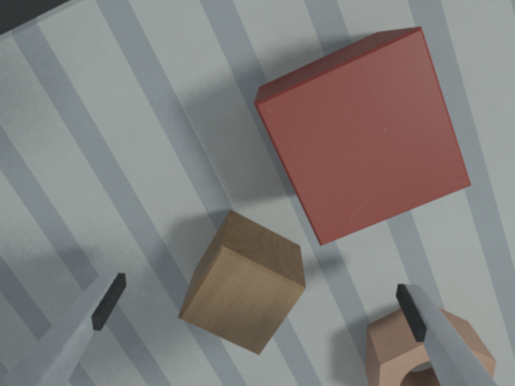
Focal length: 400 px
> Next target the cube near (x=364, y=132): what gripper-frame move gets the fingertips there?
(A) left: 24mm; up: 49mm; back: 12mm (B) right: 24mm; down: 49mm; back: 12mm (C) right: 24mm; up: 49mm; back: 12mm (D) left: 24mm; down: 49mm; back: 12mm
(C) right: 24mm; up: 49mm; back: 12mm
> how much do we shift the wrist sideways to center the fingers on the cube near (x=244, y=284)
left: 5mm
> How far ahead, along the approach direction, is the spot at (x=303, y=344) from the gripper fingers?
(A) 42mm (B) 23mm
(B) 23mm
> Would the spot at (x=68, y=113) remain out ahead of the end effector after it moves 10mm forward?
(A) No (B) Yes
(B) Yes
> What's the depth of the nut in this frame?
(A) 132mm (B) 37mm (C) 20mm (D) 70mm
(A) 132mm
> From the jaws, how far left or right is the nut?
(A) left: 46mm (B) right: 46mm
(B) right: 46mm
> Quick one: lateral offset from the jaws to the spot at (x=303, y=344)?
right: 15mm
